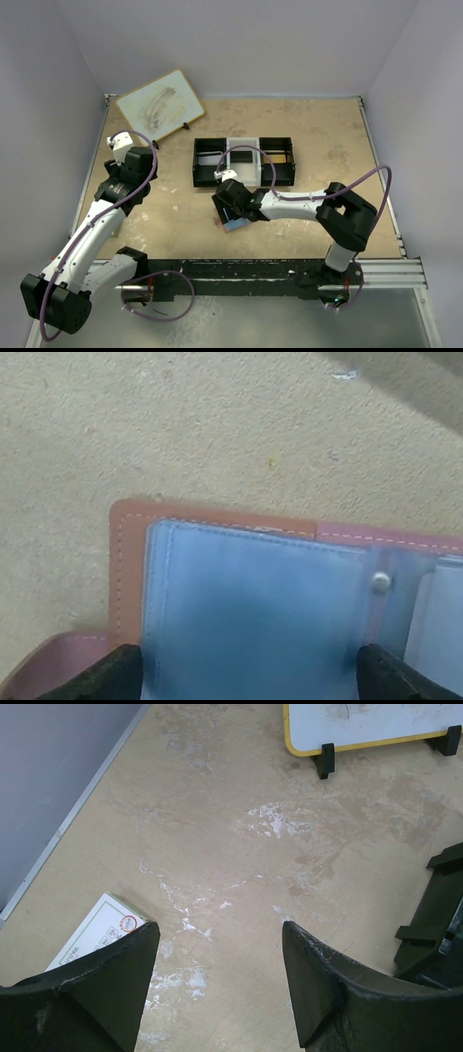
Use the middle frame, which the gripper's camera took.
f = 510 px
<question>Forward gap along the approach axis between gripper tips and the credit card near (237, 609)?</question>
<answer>1.1 cm</answer>
